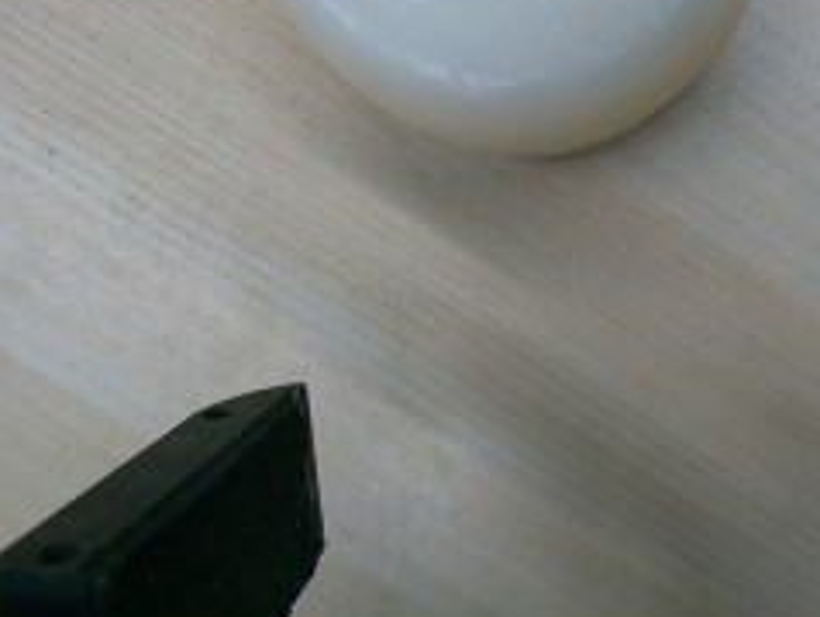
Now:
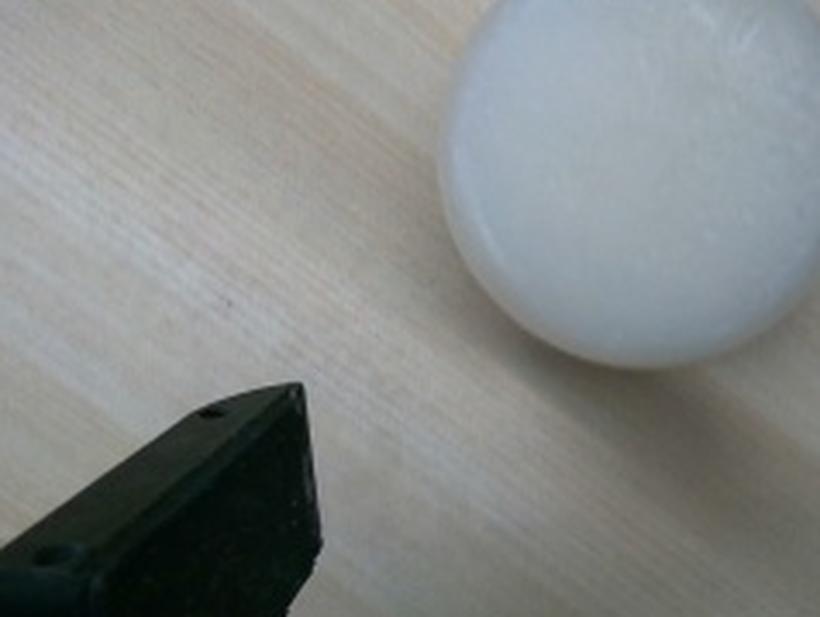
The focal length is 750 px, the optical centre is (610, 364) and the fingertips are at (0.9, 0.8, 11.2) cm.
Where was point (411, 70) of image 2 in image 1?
out of view
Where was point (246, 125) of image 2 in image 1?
out of view
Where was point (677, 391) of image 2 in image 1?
[595, 209]
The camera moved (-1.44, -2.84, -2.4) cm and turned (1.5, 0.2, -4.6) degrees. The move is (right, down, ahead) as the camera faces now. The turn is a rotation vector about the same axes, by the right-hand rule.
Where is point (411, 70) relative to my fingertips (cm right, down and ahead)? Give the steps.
Same point in image 1: out of view, so can't triangulate
Estimated depth ~ 14.3 cm
Right of the camera = (x - centre x) * depth / focal length = (411 - 610) * 14.3 / 750 = -3.8 cm
Down from the camera = (y - centre y) * depth / focal length = (70 - 364) * 14.3 / 750 = -5.6 cm
From the fingertips = (right, down, depth) - fingertips = (-3.8, -5.6, 14.3) - (0.9, 0.8, 11.2) = (-4.7, -6.4, 3.1) cm
Between the fingers? no
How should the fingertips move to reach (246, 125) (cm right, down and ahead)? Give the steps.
Same point in image 1: out of view, so can't triangulate
Estimated depth ~ 14.4 cm
Right of the camera = (x - centre x) * depth / focal length = (246 - 610) * 14.4 / 750 = -7.0 cm
Down from the camera = (y - centre y) * depth / focal length = (125 - 364) * 14.4 / 750 = -4.6 cm
From the fingertips = (right, down, depth) - fingertips = (-7.0, -4.6, 14.4) - (0.9, 0.8, 11.2) = (-7.9, -5.4, 3.2) cm
Between the fingers? no
